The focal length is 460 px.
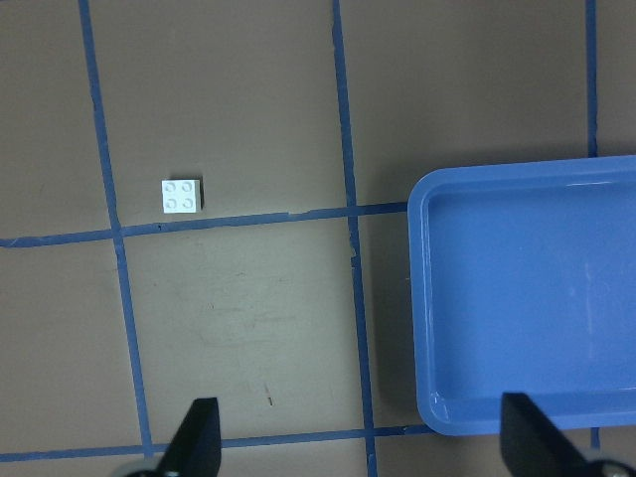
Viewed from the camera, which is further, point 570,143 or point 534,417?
point 570,143

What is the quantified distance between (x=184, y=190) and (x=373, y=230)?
7.48 inches

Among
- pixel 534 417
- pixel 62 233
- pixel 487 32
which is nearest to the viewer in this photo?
pixel 534 417

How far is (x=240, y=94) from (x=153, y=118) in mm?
90

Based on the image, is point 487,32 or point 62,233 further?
point 62,233

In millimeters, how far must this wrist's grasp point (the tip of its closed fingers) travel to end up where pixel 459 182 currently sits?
311

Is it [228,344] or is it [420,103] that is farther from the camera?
[228,344]

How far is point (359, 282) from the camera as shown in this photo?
47.3cm

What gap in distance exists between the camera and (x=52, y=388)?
1.622 feet

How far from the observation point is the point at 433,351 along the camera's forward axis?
476 mm

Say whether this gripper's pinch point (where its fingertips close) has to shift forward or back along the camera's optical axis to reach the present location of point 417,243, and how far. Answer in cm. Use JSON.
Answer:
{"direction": "forward", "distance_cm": 27.4}

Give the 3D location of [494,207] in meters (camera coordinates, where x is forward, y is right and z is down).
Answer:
(0.458, 0.173, -0.033)

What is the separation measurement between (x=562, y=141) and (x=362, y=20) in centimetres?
22.8

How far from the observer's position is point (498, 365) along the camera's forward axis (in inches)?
18.84

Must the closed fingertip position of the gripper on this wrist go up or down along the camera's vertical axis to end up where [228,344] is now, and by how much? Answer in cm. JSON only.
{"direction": "down", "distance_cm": 5.2}

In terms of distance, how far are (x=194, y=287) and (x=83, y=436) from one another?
20.9 cm

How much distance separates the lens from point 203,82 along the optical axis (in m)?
0.452

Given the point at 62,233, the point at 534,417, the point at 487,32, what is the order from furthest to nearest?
the point at 62,233 > the point at 487,32 > the point at 534,417

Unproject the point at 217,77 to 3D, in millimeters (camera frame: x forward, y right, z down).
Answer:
(451, -101, -160)

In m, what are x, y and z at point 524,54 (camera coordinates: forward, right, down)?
(0.442, 0.195, -0.179)

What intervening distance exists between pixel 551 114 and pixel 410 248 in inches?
7.53

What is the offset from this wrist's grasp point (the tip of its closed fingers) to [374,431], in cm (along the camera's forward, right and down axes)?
(33.2, 4.5, 14.7)

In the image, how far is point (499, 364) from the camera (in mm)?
478

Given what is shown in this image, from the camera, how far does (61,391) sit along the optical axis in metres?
0.495

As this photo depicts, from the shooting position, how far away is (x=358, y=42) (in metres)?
0.444

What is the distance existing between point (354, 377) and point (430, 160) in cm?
23.7

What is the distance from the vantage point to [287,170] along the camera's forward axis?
461mm
